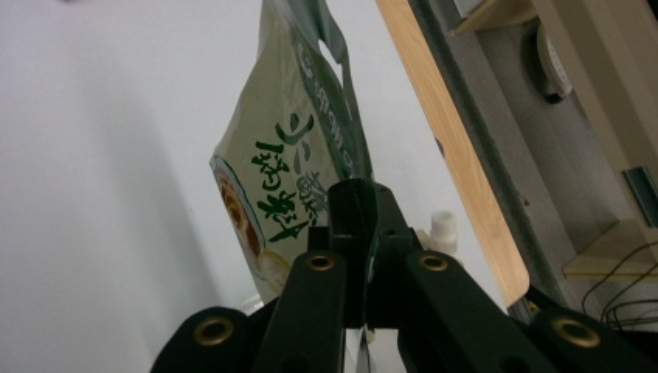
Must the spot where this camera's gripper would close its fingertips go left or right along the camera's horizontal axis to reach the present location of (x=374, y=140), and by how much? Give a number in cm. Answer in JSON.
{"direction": "right", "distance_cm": 4.9}

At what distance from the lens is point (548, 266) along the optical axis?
4.558 feet

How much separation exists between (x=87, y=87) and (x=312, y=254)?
334 mm

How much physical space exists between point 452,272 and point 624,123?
142.0 centimetres

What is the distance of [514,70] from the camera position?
159.7 centimetres

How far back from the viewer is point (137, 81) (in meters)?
0.325

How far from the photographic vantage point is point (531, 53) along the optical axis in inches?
66.50

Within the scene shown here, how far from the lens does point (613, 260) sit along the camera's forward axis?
4.329 feet

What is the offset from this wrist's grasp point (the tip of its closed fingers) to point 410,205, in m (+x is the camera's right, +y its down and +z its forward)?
(0.094, 0.018, 0.311)

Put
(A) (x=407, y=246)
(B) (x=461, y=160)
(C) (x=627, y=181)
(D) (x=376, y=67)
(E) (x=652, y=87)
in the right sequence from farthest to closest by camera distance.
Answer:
1. (C) (x=627, y=181)
2. (E) (x=652, y=87)
3. (B) (x=461, y=160)
4. (D) (x=376, y=67)
5. (A) (x=407, y=246)

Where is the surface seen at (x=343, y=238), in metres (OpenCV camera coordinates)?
(0.004, 0.013, 0.082)

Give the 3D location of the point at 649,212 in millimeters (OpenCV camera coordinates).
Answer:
(1072, 87, 1119)

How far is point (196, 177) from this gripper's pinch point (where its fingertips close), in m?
0.255

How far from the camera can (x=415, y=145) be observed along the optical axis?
449 millimetres

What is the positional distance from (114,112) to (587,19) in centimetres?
139.4

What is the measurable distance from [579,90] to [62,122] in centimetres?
146.0

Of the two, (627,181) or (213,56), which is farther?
(627,181)

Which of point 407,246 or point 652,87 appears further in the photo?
point 652,87

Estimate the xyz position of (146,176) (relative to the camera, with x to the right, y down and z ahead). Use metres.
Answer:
(-0.168, -0.009, 0.310)

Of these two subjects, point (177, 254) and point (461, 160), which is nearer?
point (177, 254)

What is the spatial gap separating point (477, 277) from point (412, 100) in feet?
0.829

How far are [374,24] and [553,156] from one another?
1477 mm

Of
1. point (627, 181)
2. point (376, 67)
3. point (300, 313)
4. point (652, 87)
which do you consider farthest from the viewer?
point (627, 181)

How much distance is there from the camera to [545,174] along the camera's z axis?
1.515m

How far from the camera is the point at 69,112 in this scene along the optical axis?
296mm

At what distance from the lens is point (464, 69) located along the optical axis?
1459mm

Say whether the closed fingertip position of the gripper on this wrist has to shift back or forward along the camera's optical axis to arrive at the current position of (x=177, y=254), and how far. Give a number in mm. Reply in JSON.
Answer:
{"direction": "forward", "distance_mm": 193}
